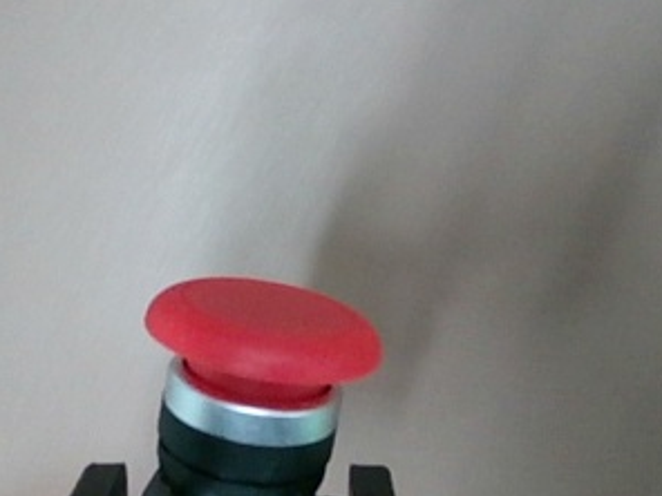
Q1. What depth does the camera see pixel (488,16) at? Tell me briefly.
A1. The camera is separated from pixel (488,16) by 26 cm.

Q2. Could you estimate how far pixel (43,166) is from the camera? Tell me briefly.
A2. The distance from the camera to pixel (43,166) is 26 cm.

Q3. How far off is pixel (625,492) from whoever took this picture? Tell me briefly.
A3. The distance between the lens and pixel (625,492) is 28 cm.

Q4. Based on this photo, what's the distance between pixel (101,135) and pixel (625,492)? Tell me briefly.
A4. Measured in 3D, the distance from pixel (101,135) to pixel (625,492) is 20 cm.

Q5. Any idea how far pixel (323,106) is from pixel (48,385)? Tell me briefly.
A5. Measured in 3D, the distance from pixel (323,106) to pixel (48,385) is 12 cm.

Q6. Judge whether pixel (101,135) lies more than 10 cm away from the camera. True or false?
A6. true

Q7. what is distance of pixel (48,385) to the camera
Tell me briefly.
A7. Along the camera's viewing axis, pixel (48,385) is 28 cm out.

